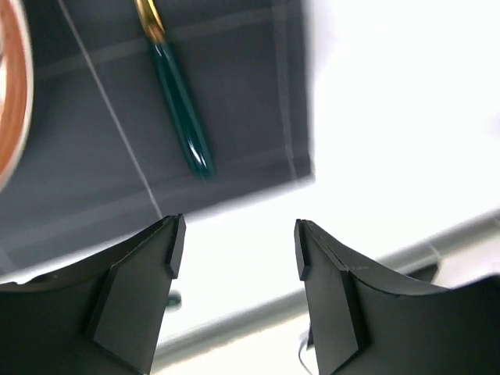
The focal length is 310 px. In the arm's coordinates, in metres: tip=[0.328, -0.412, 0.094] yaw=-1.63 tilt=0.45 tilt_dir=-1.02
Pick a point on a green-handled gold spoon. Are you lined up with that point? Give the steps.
Green-handled gold spoon: at (193, 142)
Going straight down, the gripper lands at: (204, 161)
Gap right in the image: about -0.006 m
Gap up in the image: about 0.014 m
Image right, in the arm's axes = (cos(yaw), sin(yaw)) = (cos(-1.63), sin(-1.63)) = (-0.059, -0.998)
Image up, in the arm's axes = (-sin(yaw), cos(yaw)) = (0.998, -0.059)
Move = gap right * image right + gap up * image up = -0.006 * (-0.059, -0.998) + 0.014 * (0.998, -0.059) = (0.014, 0.005) m
Goal = tip + move = (0.328, -0.412) + (0.014, 0.005) = (0.342, -0.407) m
Distance to move = sqrt(0.014^2 + 0.005^2) = 0.015 m
Lined up (within 0.02 m)? 0.015 < 0.02, so yes
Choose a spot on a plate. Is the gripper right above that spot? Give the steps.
Plate: at (16, 66)
Going straight down, the gripper lands at: (204, 161)
Gap right in the image: about -0.073 m
Gap up in the image: about 0.072 m
Image right, in the arm's axes = (cos(yaw), sin(yaw)) = (cos(-1.63), sin(-1.63)) = (-0.059, -0.998)
Image up, in the arm's axes = (-sin(yaw), cos(yaw)) = (0.998, -0.059)
Move = gap right * image right + gap up * image up = -0.073 * (-0.059, -0.998) + 0.072 * (0.998, -0.059) = (0.076, 0.069) m
Goal = tip + move = (0.328, -0.412) + (0.076, 0.069) = (0.404, -0.343) m
Distance to move = sqrt(0.076^2 + 0.069^2) = 0.103 m
Lined up (within 0.02 m)? 0.103 >= 0.02, so no
